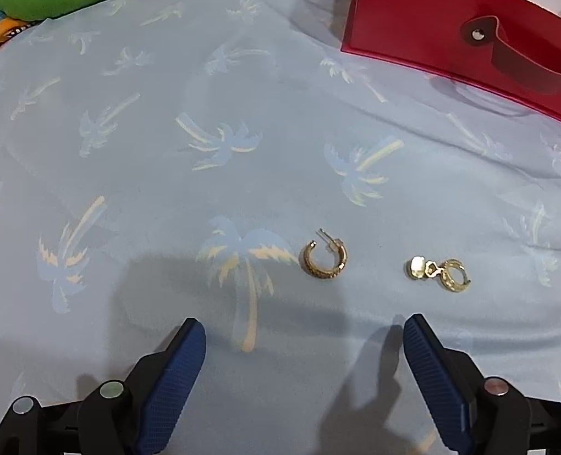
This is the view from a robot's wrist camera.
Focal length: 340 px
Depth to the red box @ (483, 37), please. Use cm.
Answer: 19.0 cm
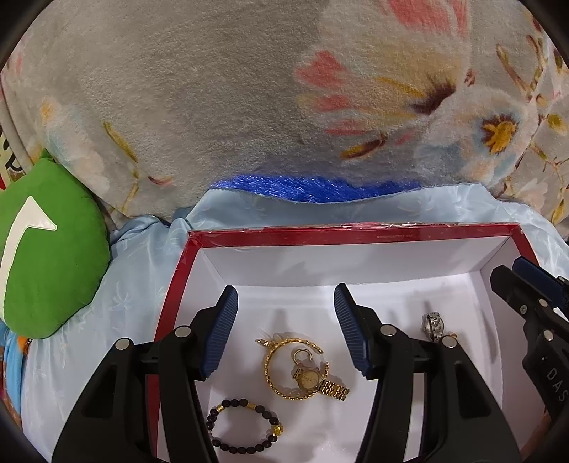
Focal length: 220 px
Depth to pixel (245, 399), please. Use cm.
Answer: 15.2 cm
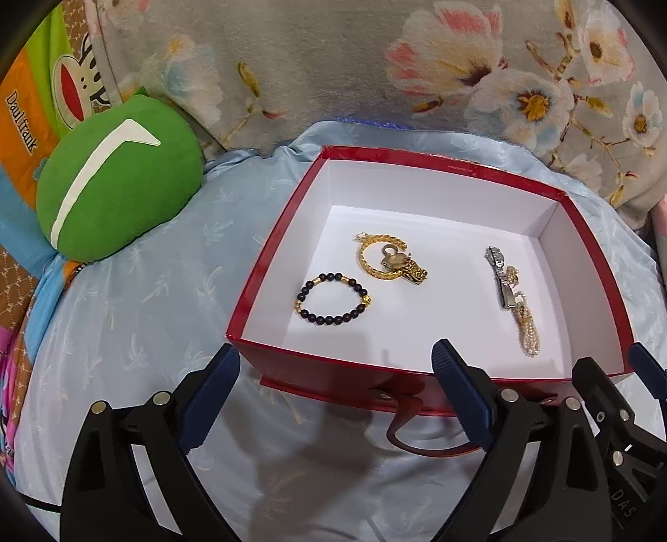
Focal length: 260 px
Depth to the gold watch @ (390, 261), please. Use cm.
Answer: 26.8 cm
